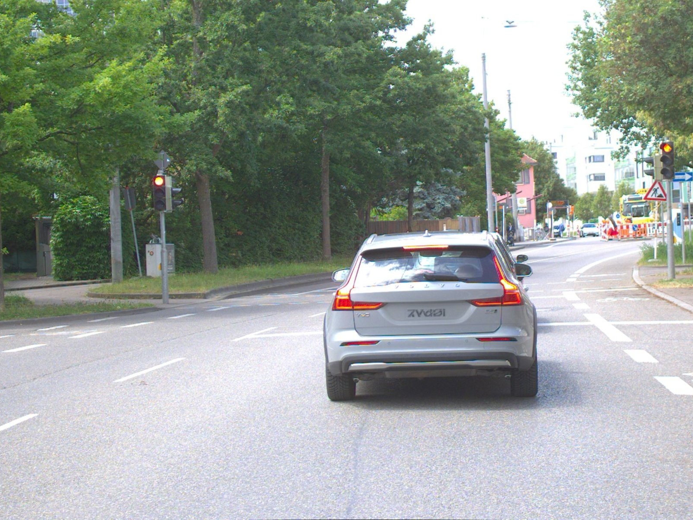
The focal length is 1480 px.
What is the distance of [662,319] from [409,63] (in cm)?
3386

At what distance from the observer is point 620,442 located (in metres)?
10.6

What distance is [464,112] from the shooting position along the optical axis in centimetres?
6481

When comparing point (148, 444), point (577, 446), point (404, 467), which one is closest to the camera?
point (404, 467)

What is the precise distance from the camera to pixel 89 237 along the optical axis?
5141 centimetres

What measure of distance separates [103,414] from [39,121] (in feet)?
57.5

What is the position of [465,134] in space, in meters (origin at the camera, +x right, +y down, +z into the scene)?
(4.53, -4.72, 56.31)

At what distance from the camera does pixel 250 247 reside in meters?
58.7

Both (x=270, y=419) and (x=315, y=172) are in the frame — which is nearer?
(x=270, y=419)

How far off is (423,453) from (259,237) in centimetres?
4917

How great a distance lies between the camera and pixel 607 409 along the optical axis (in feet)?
40.9

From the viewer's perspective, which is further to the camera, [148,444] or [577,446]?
[148,444]

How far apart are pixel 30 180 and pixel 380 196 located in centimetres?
3827

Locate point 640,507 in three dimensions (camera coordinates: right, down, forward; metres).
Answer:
(1.63, 1.36, 8.21)

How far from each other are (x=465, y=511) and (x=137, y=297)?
33.0 m

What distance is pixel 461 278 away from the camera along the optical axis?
14.0m

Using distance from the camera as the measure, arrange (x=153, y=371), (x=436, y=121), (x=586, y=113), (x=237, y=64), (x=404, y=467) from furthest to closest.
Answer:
(x=436, y=121) → (x=586, y=113) → (x=237, y=64) → (x=153, y=371) → (x=404, y=467)

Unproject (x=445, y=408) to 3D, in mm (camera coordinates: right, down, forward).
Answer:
(847, 1257, 12657)

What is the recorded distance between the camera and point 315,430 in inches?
456

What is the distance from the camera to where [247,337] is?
23.3 m

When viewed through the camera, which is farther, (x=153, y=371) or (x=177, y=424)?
(x=153, y=371)

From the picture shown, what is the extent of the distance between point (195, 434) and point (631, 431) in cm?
334

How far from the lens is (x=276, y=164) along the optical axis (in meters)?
56.6
